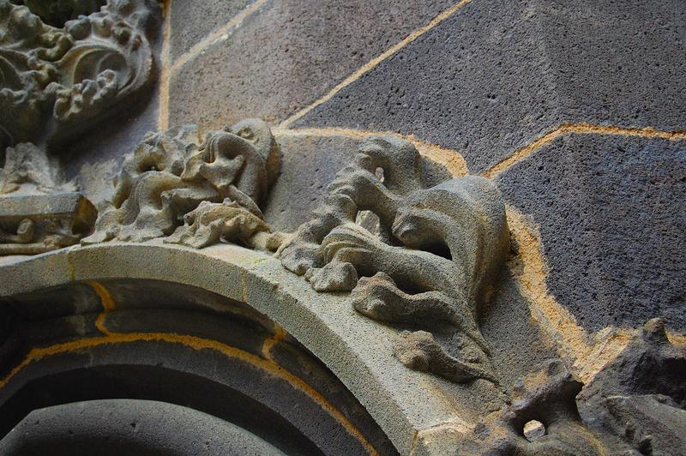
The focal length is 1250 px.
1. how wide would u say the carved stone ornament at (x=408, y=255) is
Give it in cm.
22.3 centimetres.
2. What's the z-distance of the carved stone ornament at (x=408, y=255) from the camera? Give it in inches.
59.8 inches.
